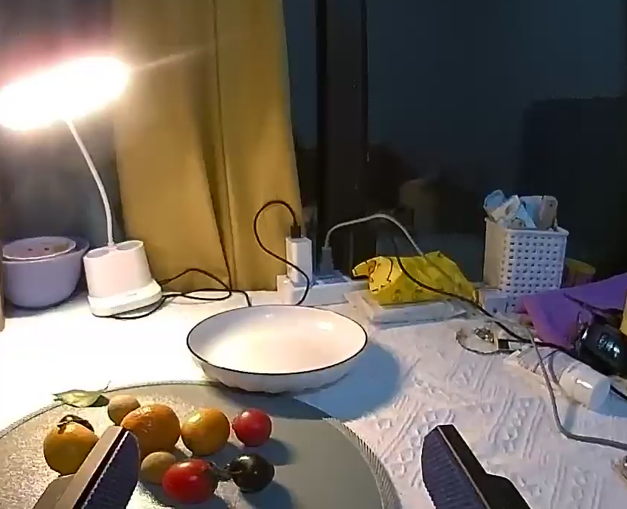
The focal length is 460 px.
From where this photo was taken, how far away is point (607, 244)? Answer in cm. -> 86.0 centimeters
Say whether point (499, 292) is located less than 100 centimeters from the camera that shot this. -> yep
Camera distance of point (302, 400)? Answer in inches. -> 14.7 inches
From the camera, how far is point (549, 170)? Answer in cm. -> 78.1 centimeters
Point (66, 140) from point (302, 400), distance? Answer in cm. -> 53.8 centimeters
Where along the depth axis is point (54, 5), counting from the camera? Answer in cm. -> 52.9 centimeters
